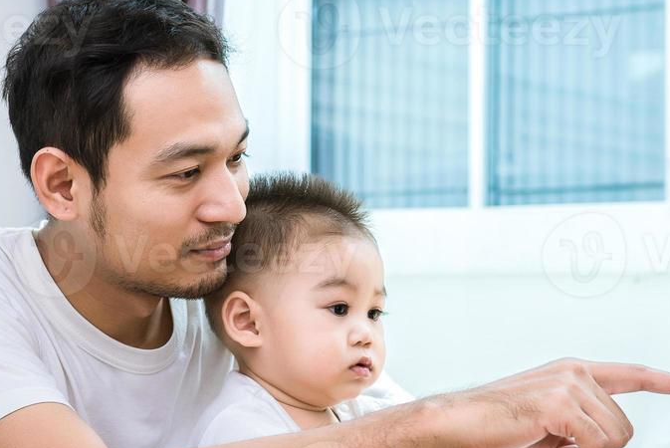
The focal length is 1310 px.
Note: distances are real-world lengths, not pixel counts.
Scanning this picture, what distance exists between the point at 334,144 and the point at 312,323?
5.81 ft

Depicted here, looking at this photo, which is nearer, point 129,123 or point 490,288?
point 129,123

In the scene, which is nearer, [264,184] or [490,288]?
[264,184]

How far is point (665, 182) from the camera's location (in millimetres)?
2699

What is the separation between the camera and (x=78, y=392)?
1.43 metres

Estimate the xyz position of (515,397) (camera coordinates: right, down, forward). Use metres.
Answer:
(0.14, 0.14, 1.02)

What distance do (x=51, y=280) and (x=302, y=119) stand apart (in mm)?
1725

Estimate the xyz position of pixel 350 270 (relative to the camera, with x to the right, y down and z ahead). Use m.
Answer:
(0.02, 0.05, 1.40)

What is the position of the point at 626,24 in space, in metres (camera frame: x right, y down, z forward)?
(0.62, -0.42, 2.78)

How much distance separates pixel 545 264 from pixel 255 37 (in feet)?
2.88

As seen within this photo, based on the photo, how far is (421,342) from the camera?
9.35ft

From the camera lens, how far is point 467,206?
2.94m

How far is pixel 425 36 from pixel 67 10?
5.25 ft

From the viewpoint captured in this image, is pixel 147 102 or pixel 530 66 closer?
pixel 147 102

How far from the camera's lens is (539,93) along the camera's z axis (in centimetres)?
289

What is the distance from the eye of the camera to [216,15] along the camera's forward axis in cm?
286

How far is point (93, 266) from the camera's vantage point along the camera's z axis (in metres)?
1.45

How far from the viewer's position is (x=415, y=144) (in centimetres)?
302

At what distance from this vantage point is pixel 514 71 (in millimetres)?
2932

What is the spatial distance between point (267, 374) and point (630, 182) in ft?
5.05

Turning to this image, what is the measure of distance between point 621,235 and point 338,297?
1.37m
